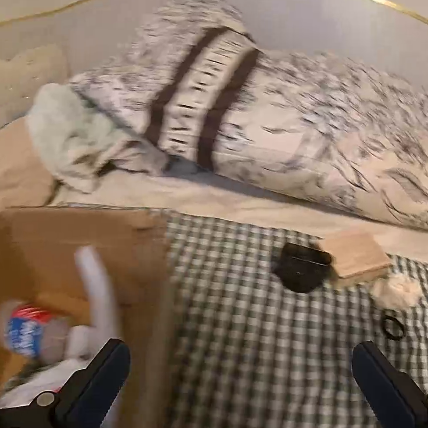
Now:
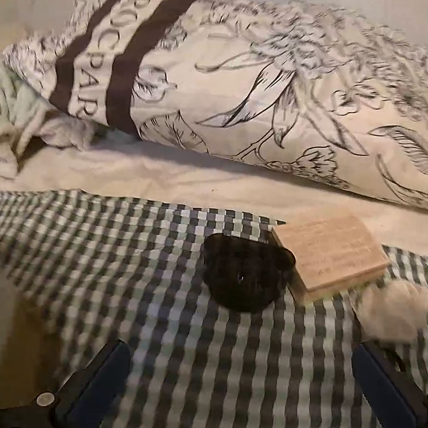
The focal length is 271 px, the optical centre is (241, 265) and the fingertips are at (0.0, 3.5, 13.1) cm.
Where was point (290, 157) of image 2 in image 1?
[324, 193]
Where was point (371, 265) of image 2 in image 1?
[379, 263]
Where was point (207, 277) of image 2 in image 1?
[276, 271]
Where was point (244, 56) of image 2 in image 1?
[295, 121]
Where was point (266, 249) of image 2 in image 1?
[313, 252]
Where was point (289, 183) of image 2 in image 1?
[321, 210]
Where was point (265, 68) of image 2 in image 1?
[309, 130]
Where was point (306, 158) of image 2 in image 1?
[335, 194]
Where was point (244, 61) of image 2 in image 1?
[295, 125]
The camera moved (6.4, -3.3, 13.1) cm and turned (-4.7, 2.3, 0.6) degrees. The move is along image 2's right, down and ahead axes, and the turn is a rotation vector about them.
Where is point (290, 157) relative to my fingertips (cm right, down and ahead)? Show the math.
In image 1: (324, 193)
Lens distortion: too large to triangulate
Depth ≈ 27.5 cm
Right of the camera ≈ 5.4 cm
Down from the camera ≈ -11.7 cm
From the fingertips = (right, down, depth) − fingertips = (5.4, -11.7, 27.5) − (0.0, 3.5, 13.1) = (5.4, -15.2, 14.4) cm
If I closed now, would that point be between the fingertips? no
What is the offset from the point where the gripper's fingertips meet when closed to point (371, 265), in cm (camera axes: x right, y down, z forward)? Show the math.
In image 1: (379, 263)
Lens distortion: noticeable, but triangulation still works here
Corrected for the turn = (379, 263) rotated by (4.7, -2.3, -0.6) degrees = (366, 240)
Shift in y = 240 − 265 = -25 px
Pixels from centre = 240 − 265 = -25 px
Depth = (focal length × move down − pixels from centre × move ahead) ÷ shift = (271 × (-3.3) − (-25) × 13.1) ÷ (-25) = (-894.3 − (-327.5)) ÷ (-25) = -566.8 ÷ (-25) = 22.7 cm
Right of the camera ≈ 11.9 cm
Down from the camera ≈ 0.0 cm
From the fingertips = (right, down, depth) − fingertips = (11.9, 0.0, 22.7) − (0.0, 3.5, 13.1) = (11.9, -3.5, 9.6) cm
If I closed now, would that point be between the fingertips? no
